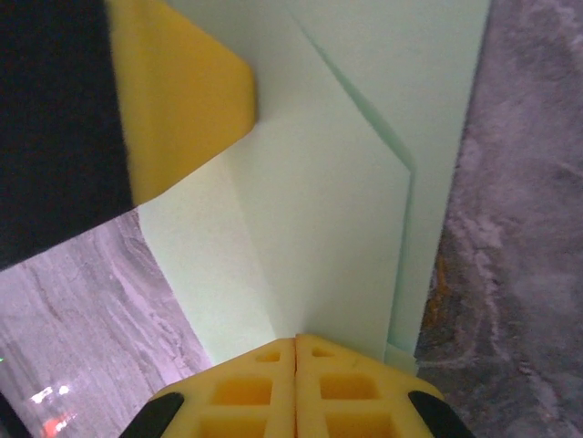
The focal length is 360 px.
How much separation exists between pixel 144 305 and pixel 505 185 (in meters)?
0.131

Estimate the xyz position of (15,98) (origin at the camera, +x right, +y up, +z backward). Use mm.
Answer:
(-37, 16, -48)

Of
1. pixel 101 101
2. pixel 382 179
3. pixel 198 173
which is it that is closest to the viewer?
pixel 101 101

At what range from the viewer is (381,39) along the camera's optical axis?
2.70 inches

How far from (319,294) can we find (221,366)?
29 millimetres

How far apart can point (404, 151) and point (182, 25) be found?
47mm

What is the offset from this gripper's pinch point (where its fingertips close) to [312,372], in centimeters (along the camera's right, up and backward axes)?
(0.3, 0.5, 2.3)

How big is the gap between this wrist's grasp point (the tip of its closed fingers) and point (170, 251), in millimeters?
57

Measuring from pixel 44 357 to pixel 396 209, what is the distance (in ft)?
0.831

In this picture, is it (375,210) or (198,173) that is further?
(198,173)

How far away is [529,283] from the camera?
65 millimetres

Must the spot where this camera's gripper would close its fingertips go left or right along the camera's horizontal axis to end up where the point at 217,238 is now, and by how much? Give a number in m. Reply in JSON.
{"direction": "left", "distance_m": 0.024}

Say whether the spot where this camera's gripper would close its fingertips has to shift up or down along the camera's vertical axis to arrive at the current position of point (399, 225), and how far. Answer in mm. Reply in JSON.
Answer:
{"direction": "up", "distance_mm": 34}

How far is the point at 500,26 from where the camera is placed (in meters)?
0.058

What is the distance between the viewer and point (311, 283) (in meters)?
0.090

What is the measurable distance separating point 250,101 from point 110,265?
0.342 ft

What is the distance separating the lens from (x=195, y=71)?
6.6 cm

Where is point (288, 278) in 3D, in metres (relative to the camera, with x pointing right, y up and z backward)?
(-0.001, -0.016, -0.095)

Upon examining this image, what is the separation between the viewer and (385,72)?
0.070 meters

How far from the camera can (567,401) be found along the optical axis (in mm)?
66

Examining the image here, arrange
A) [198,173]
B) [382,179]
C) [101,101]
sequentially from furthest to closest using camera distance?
[198,173]
[382,179]
[101,101]

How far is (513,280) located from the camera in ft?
0.217

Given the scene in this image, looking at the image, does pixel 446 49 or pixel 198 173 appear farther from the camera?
pixel 198 173

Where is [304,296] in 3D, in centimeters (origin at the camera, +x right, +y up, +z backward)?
(0.3, -2.0, -9.3)

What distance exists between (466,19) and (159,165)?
0.192ft

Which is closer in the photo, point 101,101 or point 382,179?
point 101,101

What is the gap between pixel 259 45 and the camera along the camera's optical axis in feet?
0.274
